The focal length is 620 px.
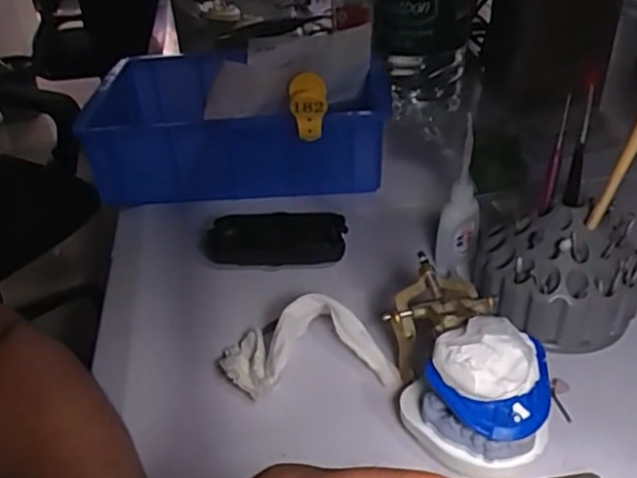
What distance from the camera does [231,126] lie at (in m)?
0.55

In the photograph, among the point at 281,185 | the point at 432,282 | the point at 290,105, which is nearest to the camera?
the point at 432,282

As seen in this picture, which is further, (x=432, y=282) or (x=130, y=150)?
(x=130, y=150)

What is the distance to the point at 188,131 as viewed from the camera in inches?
21.73

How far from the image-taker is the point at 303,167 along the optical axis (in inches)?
22.90

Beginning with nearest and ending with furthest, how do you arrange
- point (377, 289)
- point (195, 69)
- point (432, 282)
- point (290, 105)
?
point (432, 282)
point (377, 289)
point (290, 105)
point (195, 69)

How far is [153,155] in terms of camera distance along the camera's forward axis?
22.48 inches

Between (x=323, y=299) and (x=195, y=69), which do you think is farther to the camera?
(x=195, y=69)

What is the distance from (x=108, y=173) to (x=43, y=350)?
273 millimetres

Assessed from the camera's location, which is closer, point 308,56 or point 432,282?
point 432,282

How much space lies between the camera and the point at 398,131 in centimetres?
71.0

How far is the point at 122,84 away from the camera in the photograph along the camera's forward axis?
0.69m

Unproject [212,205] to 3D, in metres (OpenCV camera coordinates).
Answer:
(-0.104, -0.033, 0.599)

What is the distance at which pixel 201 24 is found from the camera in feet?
3.51

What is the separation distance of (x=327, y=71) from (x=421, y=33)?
13.3cm

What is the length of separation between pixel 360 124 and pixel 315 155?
0.05m

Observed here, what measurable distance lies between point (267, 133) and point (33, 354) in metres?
0.29

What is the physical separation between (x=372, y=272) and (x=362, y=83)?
0.786ft

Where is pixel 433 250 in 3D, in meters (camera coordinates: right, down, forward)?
(0.093, 0.009, 0.504)

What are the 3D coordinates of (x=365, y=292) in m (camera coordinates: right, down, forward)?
(0.036, 0.041, 0.483)

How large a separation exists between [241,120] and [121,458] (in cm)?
33.1

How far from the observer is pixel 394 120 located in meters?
0.71

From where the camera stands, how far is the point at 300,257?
50.4 cm
